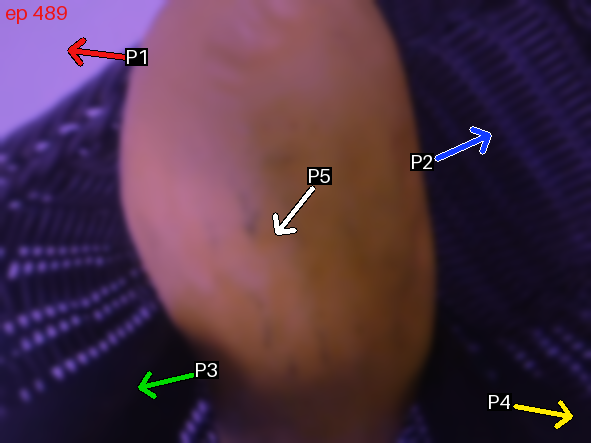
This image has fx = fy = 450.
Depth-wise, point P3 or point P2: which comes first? point P3
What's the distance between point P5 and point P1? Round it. 21 cm
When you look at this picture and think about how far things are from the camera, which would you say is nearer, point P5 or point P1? point P5
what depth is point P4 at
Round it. 7 cm
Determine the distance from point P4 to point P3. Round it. 7 cm
